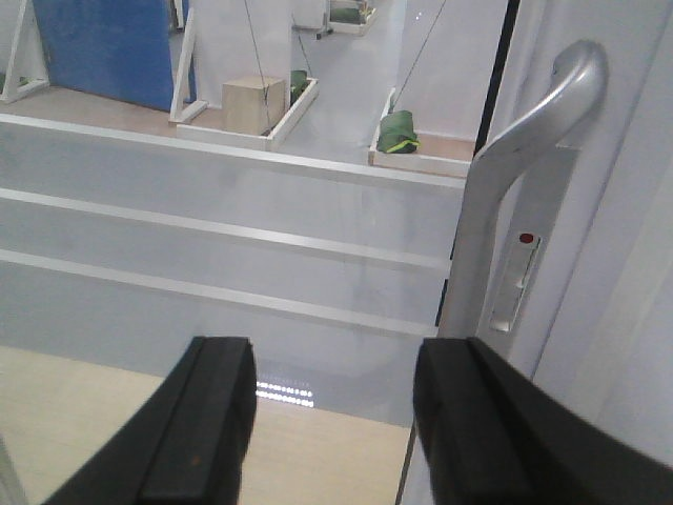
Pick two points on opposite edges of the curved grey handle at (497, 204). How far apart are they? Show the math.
True size: about 19.8 cm
Opposite edges: (444, 304), (585, 41)
Apparent size = sqrt((585 - 444)^2 + (304 - 41)^2) = 298 px
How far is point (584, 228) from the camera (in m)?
0.367
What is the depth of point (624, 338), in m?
0.400
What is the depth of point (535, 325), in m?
0.415
